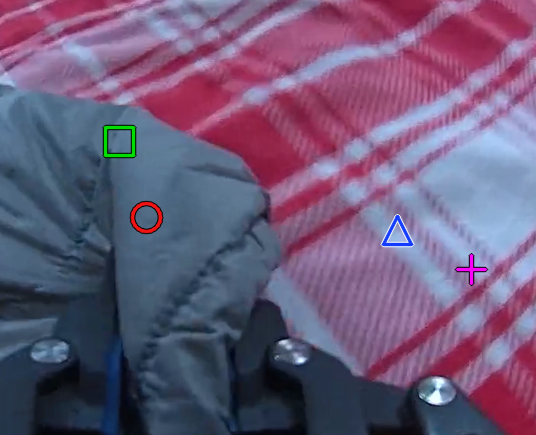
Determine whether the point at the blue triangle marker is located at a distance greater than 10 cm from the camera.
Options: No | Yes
Yes
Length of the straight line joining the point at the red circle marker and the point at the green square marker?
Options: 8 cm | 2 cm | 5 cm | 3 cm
3 cm
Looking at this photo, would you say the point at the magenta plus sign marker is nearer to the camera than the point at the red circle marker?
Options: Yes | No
No
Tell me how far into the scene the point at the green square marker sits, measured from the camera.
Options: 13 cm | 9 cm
13 cm
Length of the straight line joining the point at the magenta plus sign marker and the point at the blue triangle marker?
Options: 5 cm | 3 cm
3 cm
